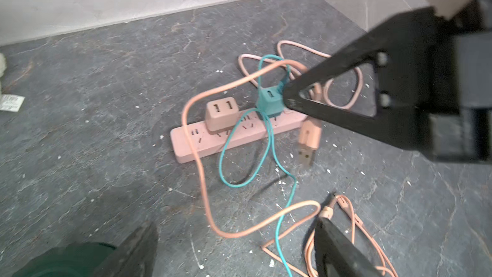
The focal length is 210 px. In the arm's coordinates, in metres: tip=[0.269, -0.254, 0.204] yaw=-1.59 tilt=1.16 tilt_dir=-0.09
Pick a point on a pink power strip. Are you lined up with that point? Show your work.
Pink power strip: pixel (209, 143)
Where the gripper would land if it went straight down: (209, 273)
Gap right in the image: about -0.013 m
Gap up in the image: about 0.141 m
Image right, in the arm's axes = (cos(yaw), sin(yaw)) = (cos(-1.59), sin(-1.59)) = (-0.019, -1.000)
Image up, in the arm's axes = (-sin(yaw), cos(yaw)) = (1.000, -0.019)
Move = gap right * image right + gap up * image up = -0.013 * (-0.019, -1.000) + 0.141 * (1.000, -0.019) = (0.141, 0.010) m
New position = tip + move = (0.269, -0.254) + (0.141, 0.010) = (0.410, -0.244) m
Distance to move = sqrt(0.141^2 + 0.010^2) = 0.141 m
Lined up (within 0.02 m)? 0.141 >= 0.02, so no
